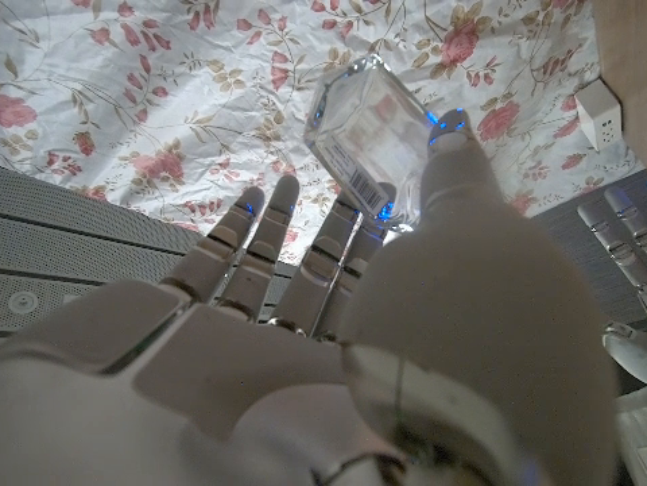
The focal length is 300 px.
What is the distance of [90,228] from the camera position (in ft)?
4.06

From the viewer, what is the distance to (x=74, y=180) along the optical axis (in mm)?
576

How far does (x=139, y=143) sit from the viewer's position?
1.753 ft

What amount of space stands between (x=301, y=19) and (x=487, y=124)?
1.318ft

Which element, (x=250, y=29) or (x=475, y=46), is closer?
(x=250, y=29)

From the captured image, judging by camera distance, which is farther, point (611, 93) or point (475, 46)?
point (611, 93)

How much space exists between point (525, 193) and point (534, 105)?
11.71 inches

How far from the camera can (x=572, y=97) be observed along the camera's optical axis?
0.66 meters

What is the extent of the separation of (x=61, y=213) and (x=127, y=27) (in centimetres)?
113.4

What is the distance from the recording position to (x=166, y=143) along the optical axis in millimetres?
548

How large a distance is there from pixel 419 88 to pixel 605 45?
1.052 feet

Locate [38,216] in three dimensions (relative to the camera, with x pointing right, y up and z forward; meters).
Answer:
(-1.111, 0.094, 1.143)

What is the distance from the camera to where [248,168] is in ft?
1.97

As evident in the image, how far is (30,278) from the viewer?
3.516 ft

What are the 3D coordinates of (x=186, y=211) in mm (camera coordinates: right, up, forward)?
(-310, 65, 674)

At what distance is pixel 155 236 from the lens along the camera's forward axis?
138.3 centimetres

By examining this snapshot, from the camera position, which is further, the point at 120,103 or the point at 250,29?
the point at 120,103
